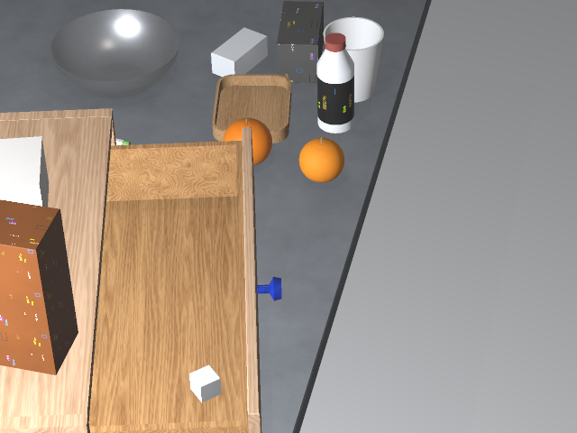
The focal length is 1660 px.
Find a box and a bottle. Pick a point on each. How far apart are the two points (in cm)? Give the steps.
Box: at (239, 53), depth: about 251.9 cm
Bottle: at (335, 86), depth: about 236.8 cm
Gap across the image: about 15.5 cm
Depth gap = 251.9 - 236.8 = 15.1 cm
Total distance = sqrt(gap across the image^2 + depth gap^2) = sqrt(15.5^2 + 15.1^2) = 21.6 cm
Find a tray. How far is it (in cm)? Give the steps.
Position in the image: (252, 103)
Edges: (214, 106), (290, 109)
Size in pixels = sqrt((290 - 214)^2 + (109 - 106)^2) = 76 px
Real size: about 11.3 cm
Distance = focal length * real size / size in pixels = 1660 * 11.3 / 76 = 246.8 cm
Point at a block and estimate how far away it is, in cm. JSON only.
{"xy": [23, 170], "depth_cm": 183.9}
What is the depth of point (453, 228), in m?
3.256
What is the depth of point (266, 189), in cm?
232.6
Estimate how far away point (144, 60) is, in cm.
256.4
